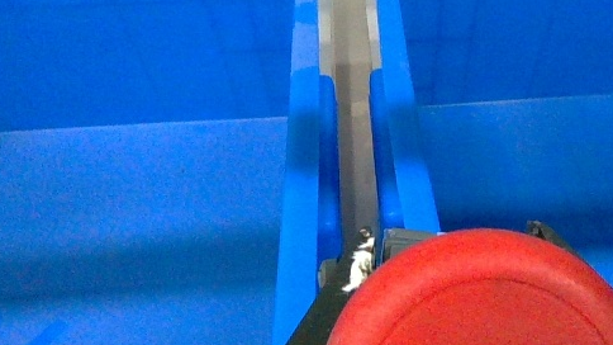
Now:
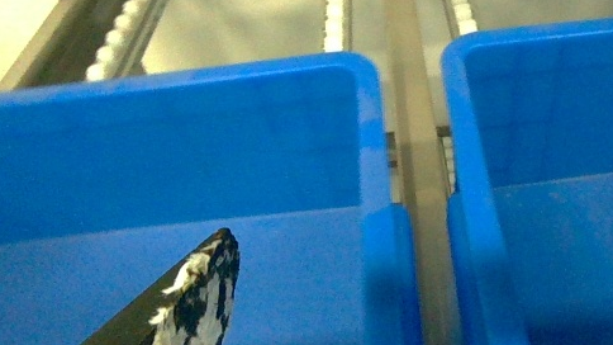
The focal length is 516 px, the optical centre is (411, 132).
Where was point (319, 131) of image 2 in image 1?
[258, 29]
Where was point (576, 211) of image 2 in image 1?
[492, 129]
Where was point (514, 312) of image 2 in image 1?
[418, 144]
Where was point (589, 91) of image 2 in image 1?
[506, 11]
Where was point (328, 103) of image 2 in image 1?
[268, 0]
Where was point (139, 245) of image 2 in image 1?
[72, 142]
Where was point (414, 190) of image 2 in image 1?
[348, 102]
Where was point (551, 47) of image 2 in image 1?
out of view
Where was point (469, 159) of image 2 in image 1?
[391, 37]
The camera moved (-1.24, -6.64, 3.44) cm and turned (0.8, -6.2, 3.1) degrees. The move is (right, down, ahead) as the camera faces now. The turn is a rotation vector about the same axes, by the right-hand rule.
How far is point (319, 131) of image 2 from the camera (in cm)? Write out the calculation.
In image 1: (258, 29)
Lens distortion: small
Corrected for the turn = (258, 29) rotated by (-0.8, 6.2, -3.1) degrees = (312, 46)
Disparity in y = 46 - 131 = -85 px
Pixels from centre = 46 - 132 = -86 px
Depth = (focal length * move down - pixels from centre * move ahead) / disparity = (516 * (-6.64) - (-86) * 3.44) / (-85) = (-3426.24 - (-295.84)) / (-85) = -3130.4 / (-85) = 36.8 cm
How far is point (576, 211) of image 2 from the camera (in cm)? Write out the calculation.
In image 1: (492, 129)
Lens distortion: small
Corrected for the turn = (492, 129) rotated by (-0.8, 6.2, -3.1) degrees = (550, 130)
Disparity in y = 130 - 211 = -81 px
Pixels from centre = 130 - 132 = -2 px
Depth = (focal length * move down - pixels from centre * move ahead) / disparity = (516 * (-6.64) - (-2) * 3.44) / (-81) = (-3426.24 - (-6.88)) / (-81) = -3419.36 / (-81) = 42.2 cm
